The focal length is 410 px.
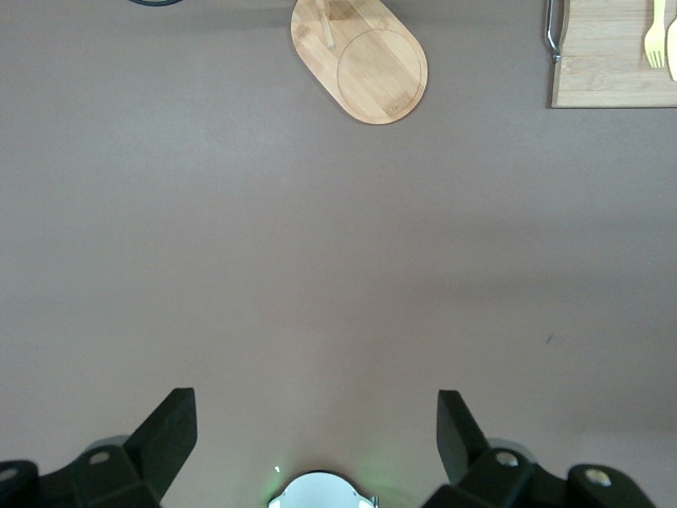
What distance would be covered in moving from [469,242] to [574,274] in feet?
0.583

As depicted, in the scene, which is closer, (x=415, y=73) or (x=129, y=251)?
(x=415, y=73)

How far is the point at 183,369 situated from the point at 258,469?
0.227 meters

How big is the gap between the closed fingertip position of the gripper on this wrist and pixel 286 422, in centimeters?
59.6

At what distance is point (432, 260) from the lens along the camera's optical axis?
645 mm

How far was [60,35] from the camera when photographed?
1.934ft

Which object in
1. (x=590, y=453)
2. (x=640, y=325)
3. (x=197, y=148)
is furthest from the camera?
(x=590, y=453)

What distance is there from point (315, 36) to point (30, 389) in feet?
2.477

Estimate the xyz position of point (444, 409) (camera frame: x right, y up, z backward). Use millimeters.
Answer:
(36, -52, -141)

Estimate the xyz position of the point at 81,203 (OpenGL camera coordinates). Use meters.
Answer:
(-0.409, 0.086, -0.639)

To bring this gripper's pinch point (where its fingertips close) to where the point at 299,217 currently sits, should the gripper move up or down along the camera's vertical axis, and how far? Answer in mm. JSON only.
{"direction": "up", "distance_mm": 126}

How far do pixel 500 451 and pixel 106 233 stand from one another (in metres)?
0.688

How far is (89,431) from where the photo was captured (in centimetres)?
72.5

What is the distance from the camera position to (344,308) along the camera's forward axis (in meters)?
0.665

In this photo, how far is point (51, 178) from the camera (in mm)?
633

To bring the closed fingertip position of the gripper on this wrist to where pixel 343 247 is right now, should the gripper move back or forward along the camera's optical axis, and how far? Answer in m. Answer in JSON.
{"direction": "forward", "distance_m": 0.479}

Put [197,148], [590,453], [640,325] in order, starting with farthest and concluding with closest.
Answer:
[590,453] → [640,325] → [197,148]

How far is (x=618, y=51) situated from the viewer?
56.1cm

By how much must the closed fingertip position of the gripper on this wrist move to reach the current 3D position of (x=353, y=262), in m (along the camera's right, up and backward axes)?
(0.029, 0.055, -0.484)

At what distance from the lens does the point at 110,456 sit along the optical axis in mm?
106

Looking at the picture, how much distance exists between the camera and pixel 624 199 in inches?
24.32

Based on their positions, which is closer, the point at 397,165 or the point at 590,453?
the point at 397,165

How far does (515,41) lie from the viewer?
0.577 m

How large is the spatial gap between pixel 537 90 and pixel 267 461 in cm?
74.9

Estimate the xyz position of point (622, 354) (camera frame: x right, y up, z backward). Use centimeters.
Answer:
(46.2, -15.7, -67.0)

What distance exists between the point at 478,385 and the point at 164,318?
0.536m
